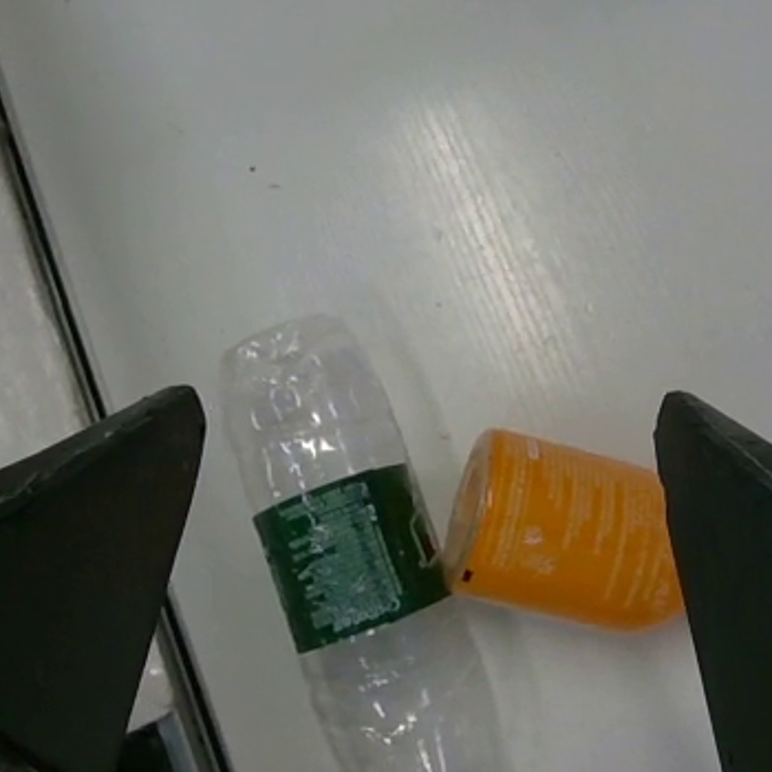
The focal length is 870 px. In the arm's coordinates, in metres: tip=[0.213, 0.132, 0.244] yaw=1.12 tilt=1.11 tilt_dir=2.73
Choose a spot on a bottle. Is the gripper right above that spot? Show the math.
Bottle: pixel (391, 665)
Spot straight below the gripper: (482, 465)
Error right in the image: about -0.034 m
Error up in the image: about -0.070 m
Image right, in the arm's axes = (cos(yaw), sin(yaw)) = (cos(1.12), sin(1.12)) = (0.436, 0.900)
Image up, in the arm's axes = (-sin(yaw), cos(yaw)) = (-0.900, 0.436)
Move = error right * image right + error up * image up = -0.034 * (0.436, 0.900) + (-0.070) * (-0.900, 0.436) = (0.048, -0.061) m
Goal = tip + move = (0.213, 0.132) + (0.048, -0.061) = (0.261, 0.071) m
Length of the move = sqrt(0.048^2 + (-0.061)^2) = 0.078 m
Lined up (within 0.02 m)? 0.078 >= 0.02, so no
